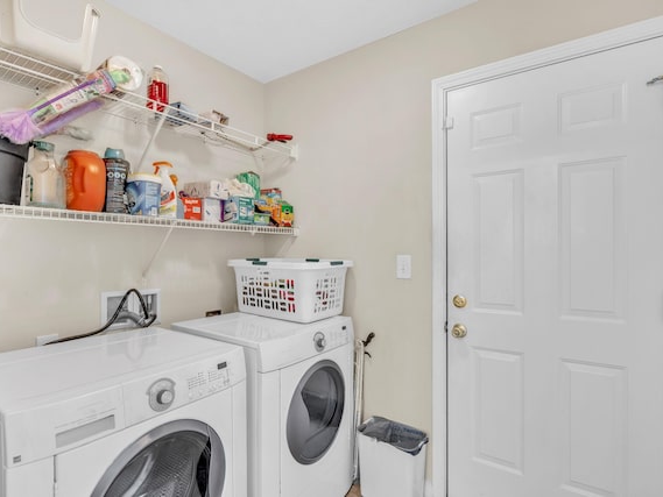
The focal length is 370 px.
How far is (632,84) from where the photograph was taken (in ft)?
4.64

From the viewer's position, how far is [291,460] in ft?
5.15

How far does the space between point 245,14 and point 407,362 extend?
195 centimetres

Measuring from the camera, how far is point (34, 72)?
1.23 metres

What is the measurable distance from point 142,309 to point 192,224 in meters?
0.50

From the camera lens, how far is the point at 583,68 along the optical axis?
1.51 metres

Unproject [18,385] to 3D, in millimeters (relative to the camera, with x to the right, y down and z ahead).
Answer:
(-871, 382, 1008)

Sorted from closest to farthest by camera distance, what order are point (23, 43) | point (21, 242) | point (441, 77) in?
point (23, 43) → point (21, 242) → point (441, 77)

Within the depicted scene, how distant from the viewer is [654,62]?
1382 mm

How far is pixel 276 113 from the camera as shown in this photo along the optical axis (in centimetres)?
249

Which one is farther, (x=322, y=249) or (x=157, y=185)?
(x=322, y=249)

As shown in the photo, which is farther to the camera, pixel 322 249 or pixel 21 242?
pixel 322 249

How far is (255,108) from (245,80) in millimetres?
182

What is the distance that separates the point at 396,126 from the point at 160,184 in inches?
48.2

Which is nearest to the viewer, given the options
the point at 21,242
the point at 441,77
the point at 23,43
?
the point at 23,43

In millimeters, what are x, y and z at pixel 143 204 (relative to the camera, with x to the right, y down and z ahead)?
(-787, -186, 1526)

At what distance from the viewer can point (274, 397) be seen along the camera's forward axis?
1484 millimetres

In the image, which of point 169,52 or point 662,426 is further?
point 169,52

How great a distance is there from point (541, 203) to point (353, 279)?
102 centimetres

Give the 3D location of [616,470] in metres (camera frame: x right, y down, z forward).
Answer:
(1.12, 0.87, 1.44)

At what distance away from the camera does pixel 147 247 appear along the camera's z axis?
186 cm

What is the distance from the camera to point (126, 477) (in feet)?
3.46

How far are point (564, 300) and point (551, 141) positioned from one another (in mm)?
678
